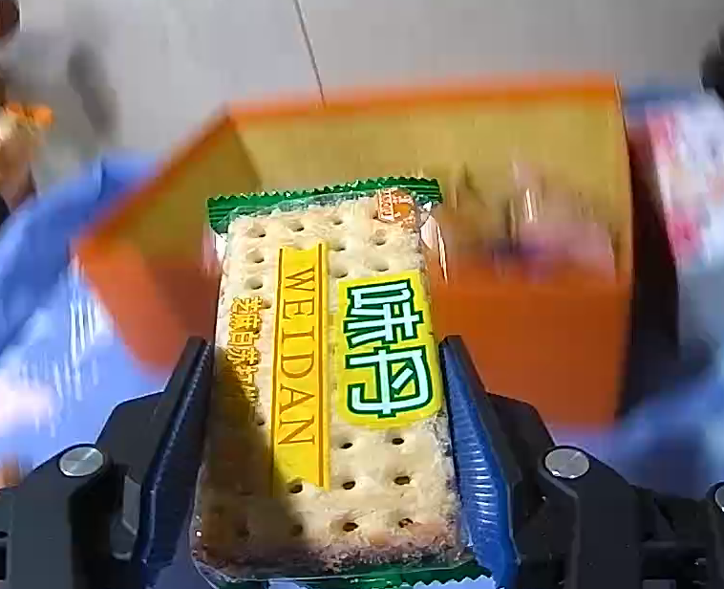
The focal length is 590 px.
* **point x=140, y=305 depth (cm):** 36.3
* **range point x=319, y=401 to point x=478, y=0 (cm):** 49.3
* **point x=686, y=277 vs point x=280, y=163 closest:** point x=686, y=277
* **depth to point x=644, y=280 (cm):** 37.3
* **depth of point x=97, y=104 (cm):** 65.5
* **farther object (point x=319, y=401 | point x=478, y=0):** point x=478, y=0
